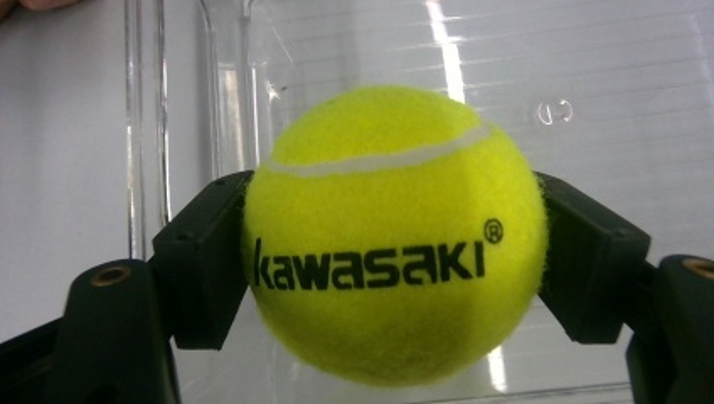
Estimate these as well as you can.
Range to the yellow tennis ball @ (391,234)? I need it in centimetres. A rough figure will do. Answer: 7 cm
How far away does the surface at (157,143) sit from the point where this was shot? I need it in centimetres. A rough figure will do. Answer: 17 cm
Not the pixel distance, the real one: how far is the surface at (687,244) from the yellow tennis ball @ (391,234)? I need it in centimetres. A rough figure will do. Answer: 15 cm
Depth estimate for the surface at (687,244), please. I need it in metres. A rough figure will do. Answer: 0.14 m
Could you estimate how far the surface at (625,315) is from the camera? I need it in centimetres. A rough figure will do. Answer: 7 cm
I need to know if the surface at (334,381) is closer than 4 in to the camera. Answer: No
